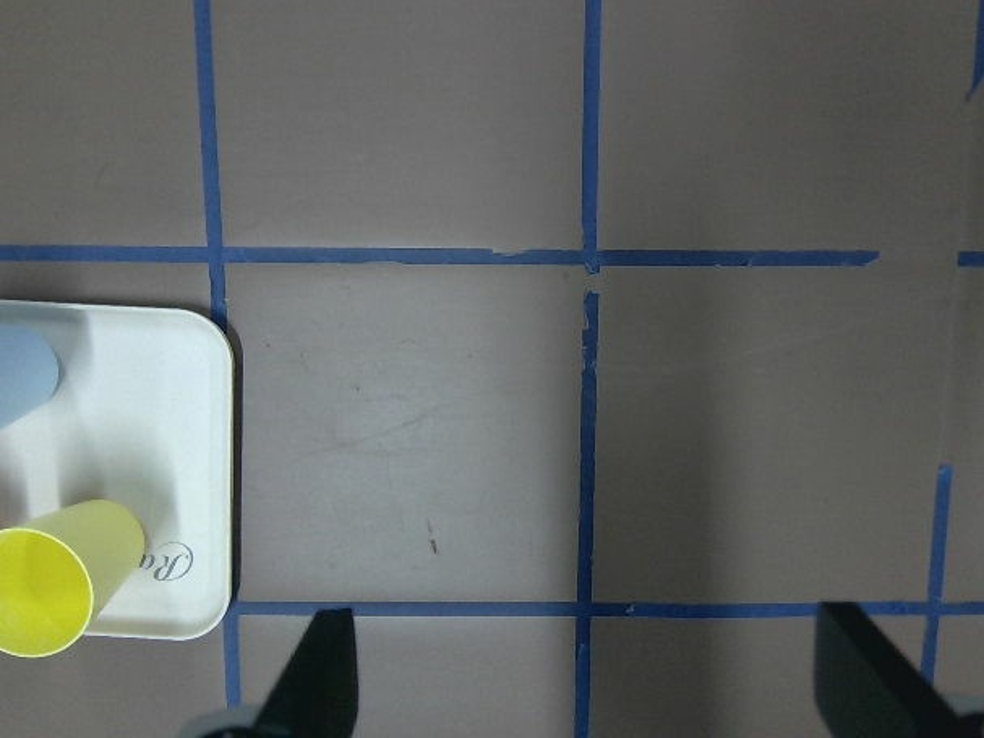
Q: Work out how far left or right the IKEA cup near (55, 587) is from the claw.
Options: left by 30.6 centimetres | right by 30.6 centimetres
A: left by 30.6 centimetres
Q: tcp to the IKEA cup near (55, 587) along the approach axis, how far
Options: 29.9 centimetres | 43.5 centimetres
A: 29.9 centimetres
